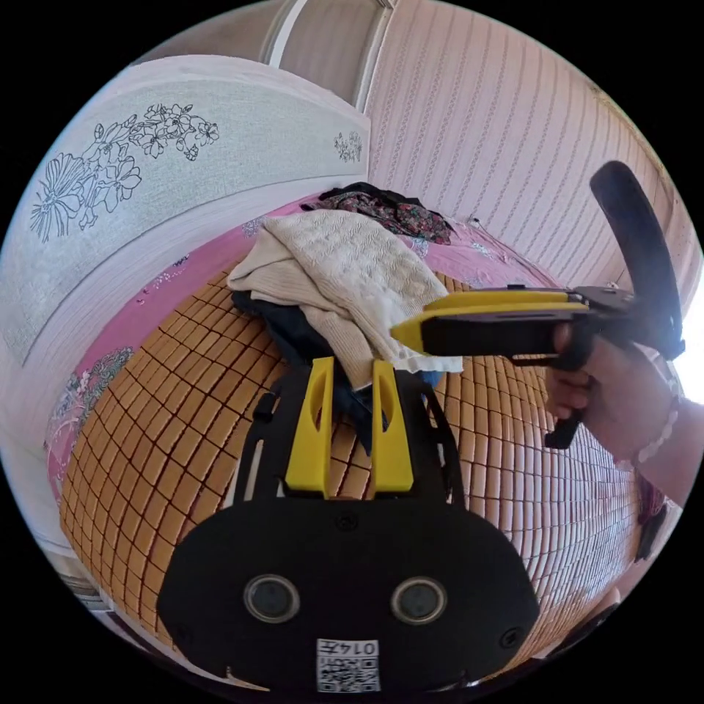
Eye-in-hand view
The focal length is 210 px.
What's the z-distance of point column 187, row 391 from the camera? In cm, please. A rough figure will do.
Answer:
17 cm
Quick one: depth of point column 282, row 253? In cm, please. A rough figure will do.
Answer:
19 cm
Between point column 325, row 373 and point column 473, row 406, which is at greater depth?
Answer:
point column 473, row 406
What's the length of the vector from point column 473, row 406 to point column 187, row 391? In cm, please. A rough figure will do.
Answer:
33 cm
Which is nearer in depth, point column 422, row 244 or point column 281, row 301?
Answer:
point column 281, row 301
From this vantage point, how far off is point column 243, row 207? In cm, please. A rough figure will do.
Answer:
37 cm
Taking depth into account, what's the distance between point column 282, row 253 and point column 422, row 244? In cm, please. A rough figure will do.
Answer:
51 cm
